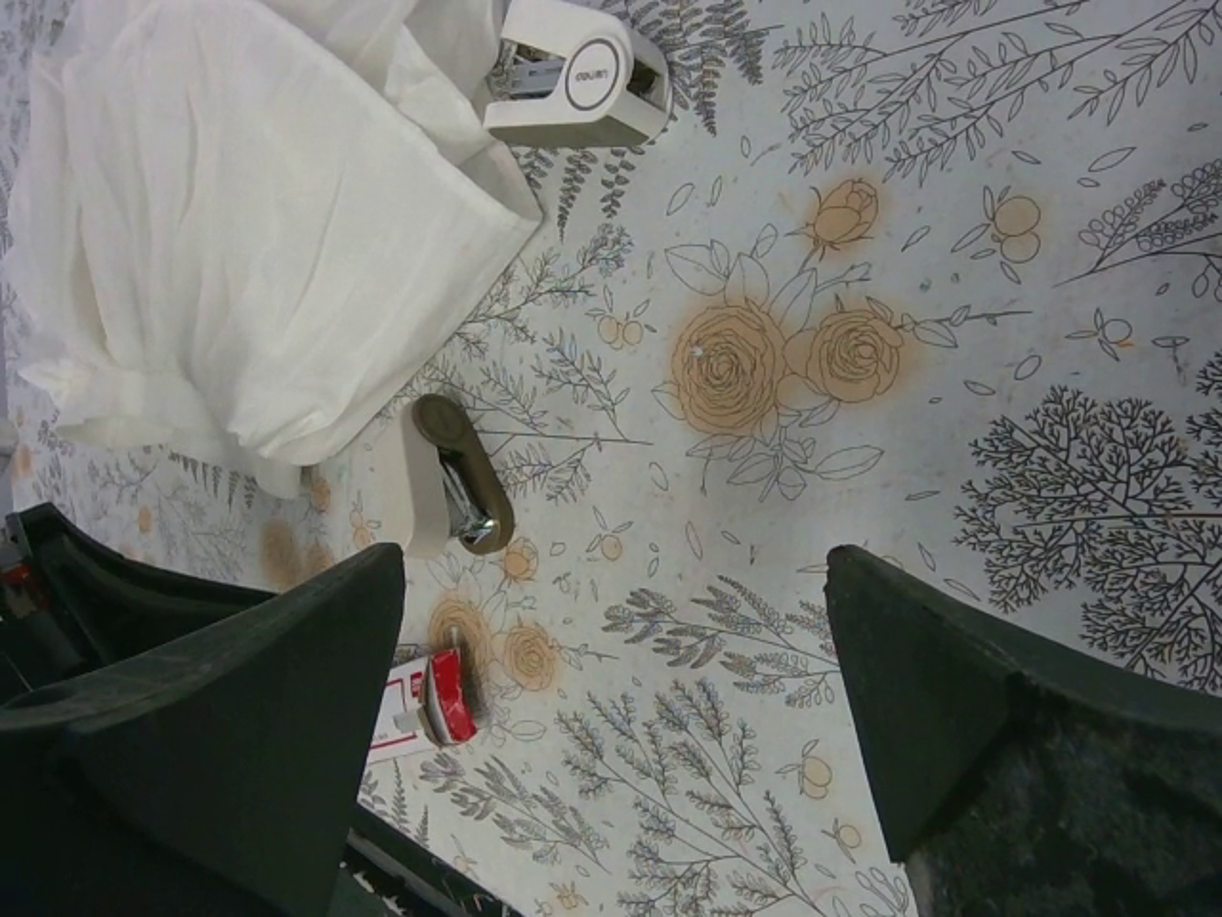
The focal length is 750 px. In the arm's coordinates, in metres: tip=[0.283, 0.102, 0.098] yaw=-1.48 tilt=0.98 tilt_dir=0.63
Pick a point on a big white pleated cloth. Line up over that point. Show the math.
Big white pleated cloth: pixel (270, 201)
Spot straight below the gripper: (805, 509)
Offset right in the image ≈ -0.219 m
Offset up in the image ≈ 0.117 m
Image right, in the arm's axes = (cos(yaw), sin(yaw)) = (cos(-1.48), sin(-1.48)) = (0.091, -0.996)
Image up, in the arm's axes = (-sin(yaw), cos(yaw)) = (0.996, 0.091)
Move = offset right × image right + offset up × image up = -0.219 × (0.091, -0.996) + 0.117 × (0.996, 0.091) = (0.097, 0.229) m
Target = tip + move = (0.283, 0.102) + (0.097, 0.229) = (0.380, 0.331) m
Length of the move = √(0.097² + 0.229²) = 0.249 m
Lined up before the move (within 0.02 m)? 0.249 ≥ 0.02, so no
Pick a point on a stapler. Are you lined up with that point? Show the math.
Stapler: pixel (587, 85)
Spot straight below the gripper: (805, 509)
Offset right in the image ≈ -0.059 m
Offset up in the image ≈ 0.128 m
Image right, in the arm's axes = (cos(yaw), sin(yaw)) = (cos(-1.48), sin(-1.48)) = (0.091, -0.996)
Image up, in the arm's axes = (-sin(yaw), cos(yaw)) = (0.996, 0.091)
Move = offset right × image right + offset up × image up = -0.059 × (0.091, -0.996) + 0.128 × (0.996, 0.091) = (0.122, 0.070) m
Target = tip + move = (0.283, 0.102) + (0.122, 0.070) = (0.405, 0.172) m
Length of the move = √(0.122² + 0.070²) = 0.141 m
Lined up (within 0.02 m)? 0.141 ≥ 0.02, so no
